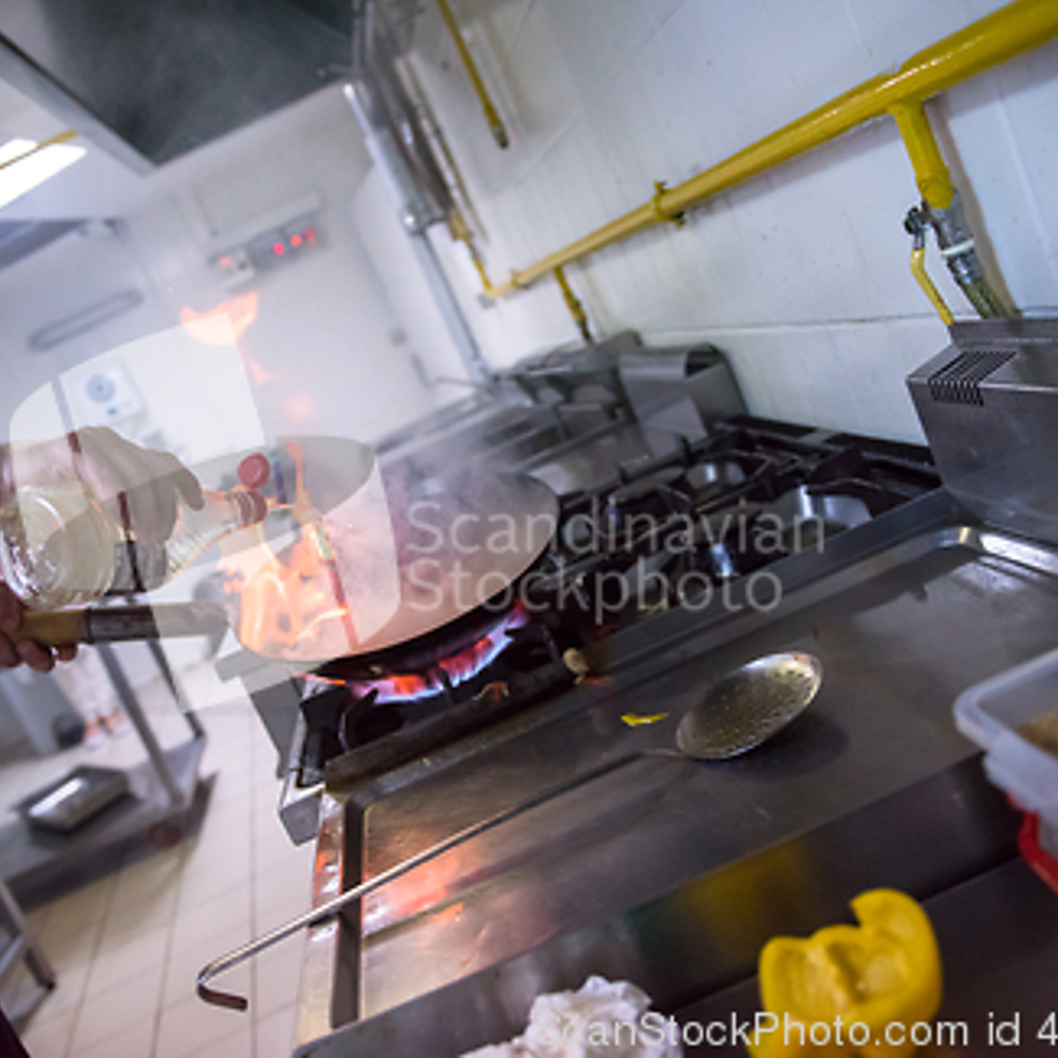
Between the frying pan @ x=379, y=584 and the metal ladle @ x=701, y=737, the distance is 400 millimeters.
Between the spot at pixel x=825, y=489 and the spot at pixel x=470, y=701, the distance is 366 millimeters.
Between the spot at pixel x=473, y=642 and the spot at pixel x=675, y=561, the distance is 215 millimeters.
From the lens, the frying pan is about 993 millimeters away.
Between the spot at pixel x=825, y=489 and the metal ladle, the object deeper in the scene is the spot at pixel x=825, y=489.
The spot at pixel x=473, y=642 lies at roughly 837 millimeters from the camera.
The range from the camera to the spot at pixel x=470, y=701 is 808 millimeters.
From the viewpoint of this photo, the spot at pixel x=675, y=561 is 936 millimeters away.
